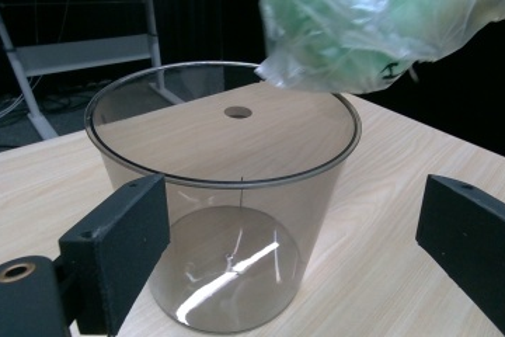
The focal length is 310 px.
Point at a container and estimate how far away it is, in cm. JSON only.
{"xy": [248, 143], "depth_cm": 26.6}
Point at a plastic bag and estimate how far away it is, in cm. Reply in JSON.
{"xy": [317, 63], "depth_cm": 18.8}
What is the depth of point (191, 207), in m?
0.143
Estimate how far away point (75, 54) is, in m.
1.676
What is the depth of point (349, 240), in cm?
32.0
